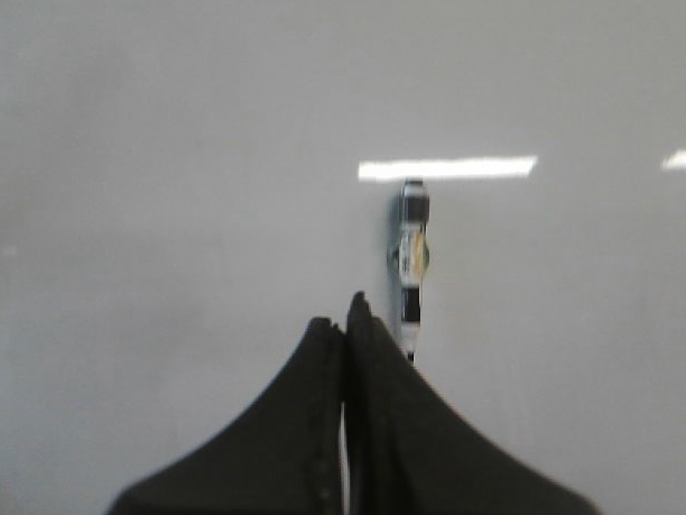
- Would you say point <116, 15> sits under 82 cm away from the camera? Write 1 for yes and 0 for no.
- 1
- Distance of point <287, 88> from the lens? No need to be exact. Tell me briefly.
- Around 40 cm.
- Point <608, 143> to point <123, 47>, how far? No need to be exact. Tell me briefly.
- Just about 36 cm.
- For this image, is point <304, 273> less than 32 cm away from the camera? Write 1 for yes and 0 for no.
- 0
